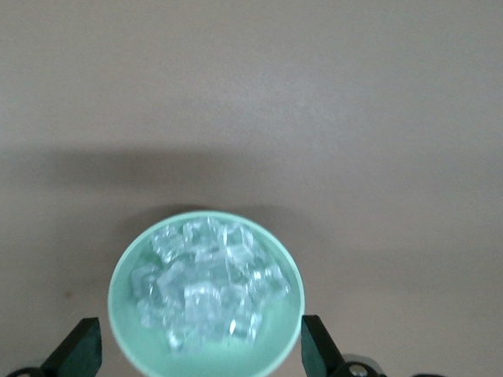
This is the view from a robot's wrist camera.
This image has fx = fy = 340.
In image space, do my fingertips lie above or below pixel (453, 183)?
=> In the picture, the fingertips are below pixel (453, 183).
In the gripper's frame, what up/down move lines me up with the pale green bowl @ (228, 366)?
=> Move the gripper 3 inches down.
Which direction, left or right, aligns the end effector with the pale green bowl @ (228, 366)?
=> Confirmed: right.
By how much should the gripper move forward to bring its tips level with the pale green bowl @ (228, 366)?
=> It's 3 inches.
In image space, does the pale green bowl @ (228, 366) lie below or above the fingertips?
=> The pale green bowl @ (228, 366) appears below the fingertips in the photo.
